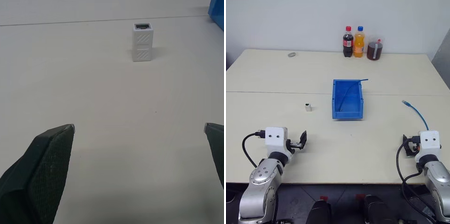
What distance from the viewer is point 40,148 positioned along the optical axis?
0.072 meters

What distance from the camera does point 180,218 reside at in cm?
10.0

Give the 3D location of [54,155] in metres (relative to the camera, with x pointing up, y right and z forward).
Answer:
(-0.017, -0.022, 0.076)

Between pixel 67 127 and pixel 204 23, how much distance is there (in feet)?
0.901

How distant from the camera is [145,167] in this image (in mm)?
121

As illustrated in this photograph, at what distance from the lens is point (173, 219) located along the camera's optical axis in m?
0.101

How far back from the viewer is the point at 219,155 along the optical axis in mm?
83

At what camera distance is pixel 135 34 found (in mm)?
189

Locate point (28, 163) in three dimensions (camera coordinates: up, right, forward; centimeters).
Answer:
(-1.7, -2.8, 6.5)

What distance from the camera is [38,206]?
63mm

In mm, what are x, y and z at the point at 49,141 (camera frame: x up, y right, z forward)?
(-11, -24, 75)

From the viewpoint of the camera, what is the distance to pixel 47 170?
7.0cm

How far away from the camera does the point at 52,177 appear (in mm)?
74
